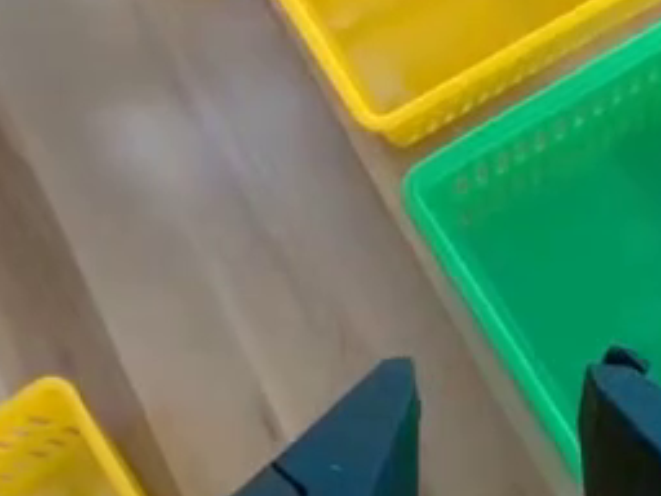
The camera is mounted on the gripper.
Guess how far the point at (491, 272) is from the lens. It's 29.7 centimetres away.
Guess how far the point at (293, 370) is from the lens. It's 33.2 centimetres away.
Guess how far the point at (409, 448) is from the lens. It's 8.4 centimetres away.
Guess how far the point at (73, 184) is from the lens. It's 36.0 centimetres away.
Guess how far the point at (298, 120) is from the lens. It's 35.8 centimetres away.
